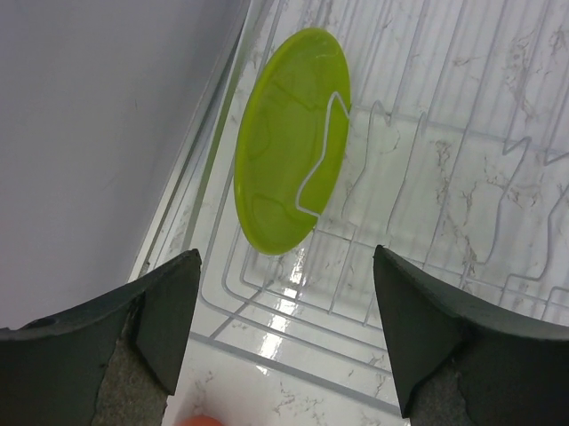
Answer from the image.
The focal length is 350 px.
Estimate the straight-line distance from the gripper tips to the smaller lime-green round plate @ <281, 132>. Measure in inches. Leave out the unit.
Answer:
3.8
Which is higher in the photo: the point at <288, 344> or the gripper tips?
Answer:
the gripper tips
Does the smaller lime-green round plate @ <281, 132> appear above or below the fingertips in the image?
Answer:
above
